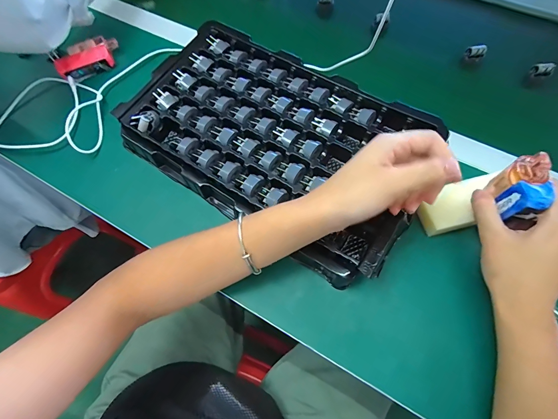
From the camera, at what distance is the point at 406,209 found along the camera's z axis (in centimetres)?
29.2

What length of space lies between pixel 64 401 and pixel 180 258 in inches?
5.64

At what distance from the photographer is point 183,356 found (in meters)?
0.480

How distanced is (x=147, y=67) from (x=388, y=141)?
416 mm

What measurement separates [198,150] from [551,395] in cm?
41.0

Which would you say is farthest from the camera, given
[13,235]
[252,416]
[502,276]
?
[13,235]

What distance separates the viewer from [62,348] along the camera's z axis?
25.2 cm

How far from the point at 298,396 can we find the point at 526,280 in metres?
0.341

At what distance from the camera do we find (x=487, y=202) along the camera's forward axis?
0.305m

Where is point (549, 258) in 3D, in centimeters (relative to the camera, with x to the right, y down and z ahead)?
(23.0, 4.2, 26.1)

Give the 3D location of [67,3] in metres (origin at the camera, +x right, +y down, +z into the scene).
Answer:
(-0.286, -0.278, 0.415)

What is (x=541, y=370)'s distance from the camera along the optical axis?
257 millimetres

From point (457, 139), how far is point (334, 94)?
221mm

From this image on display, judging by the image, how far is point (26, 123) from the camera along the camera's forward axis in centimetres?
48.6

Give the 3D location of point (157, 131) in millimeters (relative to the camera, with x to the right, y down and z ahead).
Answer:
(-153, -98, 385)

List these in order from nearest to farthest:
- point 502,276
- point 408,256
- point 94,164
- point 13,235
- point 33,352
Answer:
point 33,352
point 502,276
point 408,256
point 94,164
point 13,235

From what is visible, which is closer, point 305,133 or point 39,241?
point 305,133

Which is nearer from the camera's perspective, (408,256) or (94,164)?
(408,256)

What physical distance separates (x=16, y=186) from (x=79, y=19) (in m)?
0.301

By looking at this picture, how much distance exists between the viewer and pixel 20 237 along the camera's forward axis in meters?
0.577

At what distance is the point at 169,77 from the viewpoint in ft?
1.313

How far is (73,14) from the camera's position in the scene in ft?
1.402
